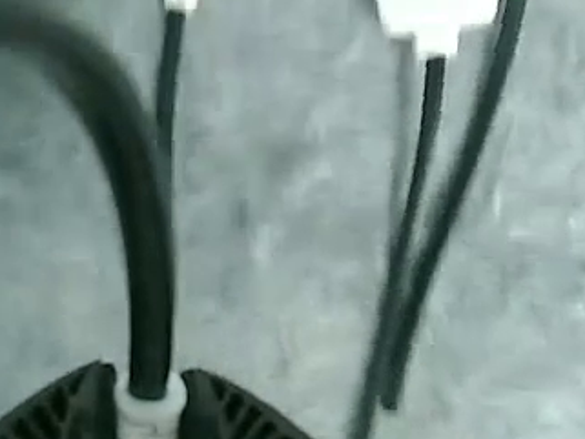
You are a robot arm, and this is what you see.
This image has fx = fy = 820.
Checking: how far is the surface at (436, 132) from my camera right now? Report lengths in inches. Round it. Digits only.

9

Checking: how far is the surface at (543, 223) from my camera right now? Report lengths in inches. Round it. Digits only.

9

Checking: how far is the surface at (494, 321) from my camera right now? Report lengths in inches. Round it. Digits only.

9

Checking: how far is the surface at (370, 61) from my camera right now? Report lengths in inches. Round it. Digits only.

9

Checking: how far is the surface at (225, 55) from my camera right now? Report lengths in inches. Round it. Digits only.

9

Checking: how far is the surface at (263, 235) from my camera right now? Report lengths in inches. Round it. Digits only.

9

